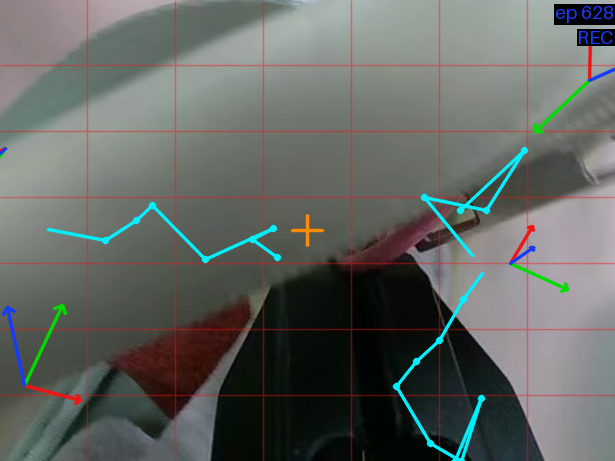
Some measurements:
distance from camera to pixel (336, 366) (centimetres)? 6.6
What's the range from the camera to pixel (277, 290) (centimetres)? 7.4
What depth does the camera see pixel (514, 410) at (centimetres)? 6.5
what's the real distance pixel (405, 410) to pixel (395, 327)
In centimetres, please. 1.0
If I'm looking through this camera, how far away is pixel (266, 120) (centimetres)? 5.6
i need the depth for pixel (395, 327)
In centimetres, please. 7.0
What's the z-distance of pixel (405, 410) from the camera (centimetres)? 6.3
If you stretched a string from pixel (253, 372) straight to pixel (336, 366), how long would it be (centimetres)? 0.9
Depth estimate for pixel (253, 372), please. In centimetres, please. 6.8
